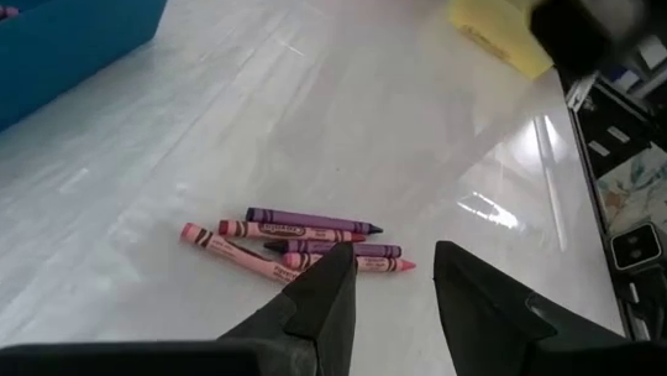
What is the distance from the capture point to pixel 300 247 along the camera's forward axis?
0.752 feet

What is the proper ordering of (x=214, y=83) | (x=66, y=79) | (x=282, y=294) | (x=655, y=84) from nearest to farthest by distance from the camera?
(x=282, y=294) < (x=66, y=79) < (x=214, y=83) < (x=655, y=84)

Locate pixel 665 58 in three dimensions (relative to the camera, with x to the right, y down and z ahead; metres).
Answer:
(2.685, -1.048, 3.058)

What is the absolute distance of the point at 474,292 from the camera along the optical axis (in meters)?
0.07

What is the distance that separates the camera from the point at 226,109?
282 mm

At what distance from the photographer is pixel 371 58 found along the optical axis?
0.41 metres

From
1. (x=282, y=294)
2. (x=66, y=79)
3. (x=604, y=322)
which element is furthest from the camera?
(x=604, y=322)

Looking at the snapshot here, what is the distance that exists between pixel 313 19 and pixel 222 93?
16.7 cm

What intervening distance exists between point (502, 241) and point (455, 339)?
0.28 meters

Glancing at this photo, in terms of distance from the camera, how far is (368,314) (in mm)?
235

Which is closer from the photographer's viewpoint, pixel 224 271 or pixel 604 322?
pixel 224 271

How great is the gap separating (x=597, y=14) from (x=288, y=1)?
31.5 cm

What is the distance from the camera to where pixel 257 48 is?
337 millimetres

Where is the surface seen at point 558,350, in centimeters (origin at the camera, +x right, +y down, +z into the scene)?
(3.0, 2.1, 5.0)

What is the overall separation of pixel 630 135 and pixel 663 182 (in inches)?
75.12

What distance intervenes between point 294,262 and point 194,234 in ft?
0.18

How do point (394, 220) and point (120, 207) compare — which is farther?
point (394, 220)

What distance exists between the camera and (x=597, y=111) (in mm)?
711

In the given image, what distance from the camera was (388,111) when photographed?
1.220 feet

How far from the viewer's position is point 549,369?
5.1 cm

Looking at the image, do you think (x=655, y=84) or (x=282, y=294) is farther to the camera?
(x=655, y=84)

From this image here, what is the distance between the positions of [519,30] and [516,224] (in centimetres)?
32.3

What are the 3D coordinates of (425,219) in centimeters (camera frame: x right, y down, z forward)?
(7.2, 2.5, 30.8)
